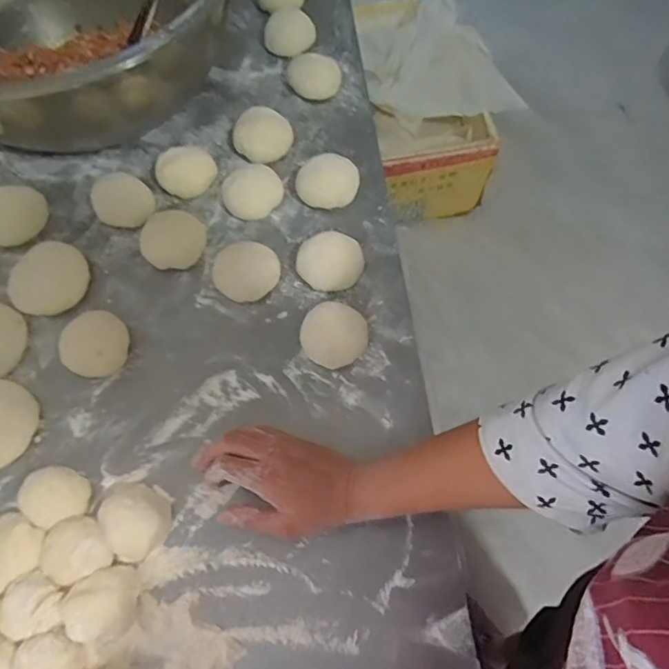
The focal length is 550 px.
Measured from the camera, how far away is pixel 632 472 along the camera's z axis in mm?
322

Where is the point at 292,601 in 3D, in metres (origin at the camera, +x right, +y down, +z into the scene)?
(-0.035, 0.227, 0.464)

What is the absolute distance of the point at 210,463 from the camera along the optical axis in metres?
0.476

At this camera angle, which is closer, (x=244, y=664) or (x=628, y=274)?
(x=244, y=664)

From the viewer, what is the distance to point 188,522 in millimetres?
491

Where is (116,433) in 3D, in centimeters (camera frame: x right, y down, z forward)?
(-20.7, 9.4, 52.0)

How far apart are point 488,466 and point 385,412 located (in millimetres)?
160

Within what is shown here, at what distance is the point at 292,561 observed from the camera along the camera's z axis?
0.478 m

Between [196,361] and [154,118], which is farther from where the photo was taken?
[154,118]

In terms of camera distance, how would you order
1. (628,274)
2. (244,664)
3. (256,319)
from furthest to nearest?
(628,274)
(256,319)
(244,664)

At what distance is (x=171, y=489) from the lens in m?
0.502

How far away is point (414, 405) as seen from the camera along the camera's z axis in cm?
53.5

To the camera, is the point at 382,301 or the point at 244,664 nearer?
the point at 244,664

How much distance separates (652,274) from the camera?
4.987 feet

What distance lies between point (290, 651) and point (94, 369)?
1.022 ft

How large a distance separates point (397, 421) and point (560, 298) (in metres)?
1.250

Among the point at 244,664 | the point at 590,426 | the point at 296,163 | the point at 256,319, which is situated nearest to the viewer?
the point at 590,426

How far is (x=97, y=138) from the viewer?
2.103 feet

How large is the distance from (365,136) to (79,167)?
348 millimetres

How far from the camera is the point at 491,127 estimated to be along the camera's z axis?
4.576 ft

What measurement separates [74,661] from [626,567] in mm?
409

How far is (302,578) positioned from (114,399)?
0.810 ft

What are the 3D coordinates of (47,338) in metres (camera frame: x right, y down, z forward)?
(-0.298, 0.004, 0.566)
